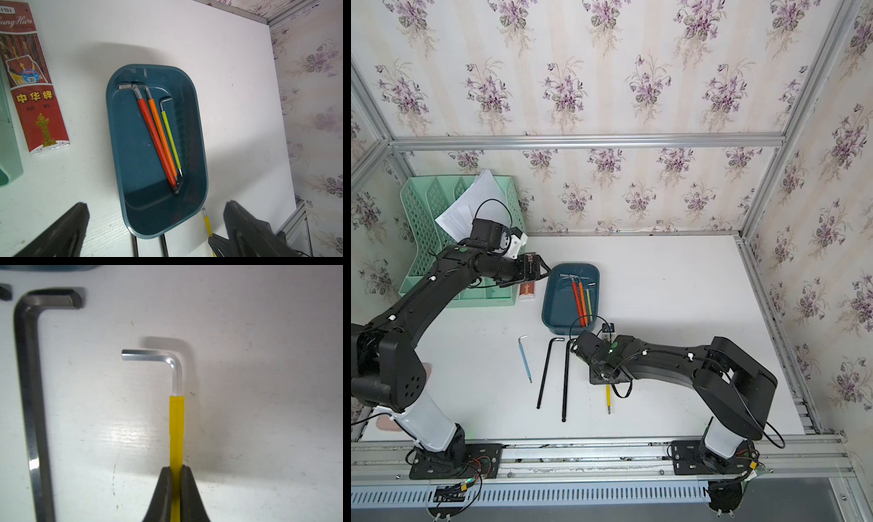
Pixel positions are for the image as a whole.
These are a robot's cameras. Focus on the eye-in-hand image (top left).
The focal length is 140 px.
The surface at (50, 61) to the storage box located at (198, 133), how far (millimeters)? Roughly is fine. Answer in a sentence.

Between the surface at (50, 61) and the storage box located at (198, 133), the distance is 274 mm.

The surface at (78, 110) to the surface at (256, 169), how far (millimeters)? Roughly is fine. Answer in a sentence.

Between the surface at (78, 110) and the surface at (256, 169), the distance is 536 mm.

The surface at (244, 40) to the surface at (121, 78), how far (millimeters)? Roughly is fine. Answer in a sentence.

Between the surface at (244, 40) and the surface at (121, 78), the distance is 479 mm.

